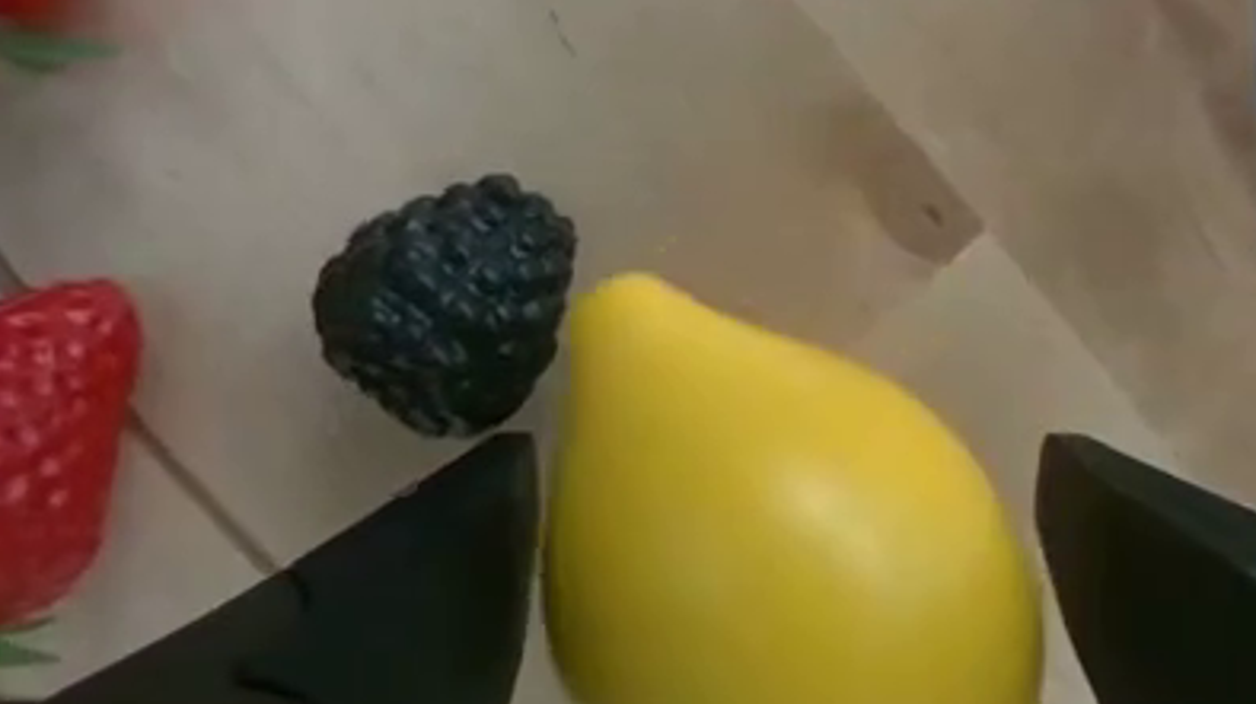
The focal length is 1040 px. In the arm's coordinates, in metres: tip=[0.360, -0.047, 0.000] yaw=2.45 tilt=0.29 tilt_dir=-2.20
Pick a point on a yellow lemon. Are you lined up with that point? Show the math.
Yellow lemon: pixel (798, 613)
Spot straight below the gripper: (818, 481)
Error right in the picture: about -0.004 m
Error up in the picture: about -0.005 m
Picture right, in the arm's axes = (cos(yaw), sin(yaw)) = (cos(2.45), sin(2.45)) = (-0.770, 0.638)
Picture up, in the arm's axes = (-sin(yaw), cos(yaw)) = (-0.638, -0.770)
Move = error right * picture right + error up * picture up = -0.004 * (-0.770, 0.638) + (-0.005) * (-0.638, -0.770) = (0.006, 0.001) m
Goal = tip + move = (0.360, -0.047) + (0.006, 0.001) = (0.366, -0.046) m
Length of the move = sqrt(0.006^2 + 0.001^2) = 0.006 m
Lined up (within 0.02 m)? 0.006 < 0.02, so yes
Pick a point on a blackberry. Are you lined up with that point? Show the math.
Blackberry: pixel (451, 272)
Spot straight below the gripper: (818, 481)
Error right in the picture: about -0.036 m
Error up in the picture: about 0.022 m
Picture right, in the arm's axes = (cos(yaw), sin(yaw)) = (cos(2.45), sin(2.45)) = (-0.770, 0.638)
Picture up, in the arm's axes = (-sin(yaw), cos(yaw)) = (-0.638, -0.770)
Move = error right * picture right + error up * picture up = -0.036 * (-0.770, 0.638) + 0.022 * (-0.638, -0.770) = (0.014, -0.040) m
Goal = tip + move = (0.360, -0.047) + (0.014, -0.040) = (0.374, -0.087) m
Length of the move = sqrt(0.014^2 + (-0.040)^2) = 0.042 m
Lined up (within 0.02 m)? 0.042 >= 0.02, so no
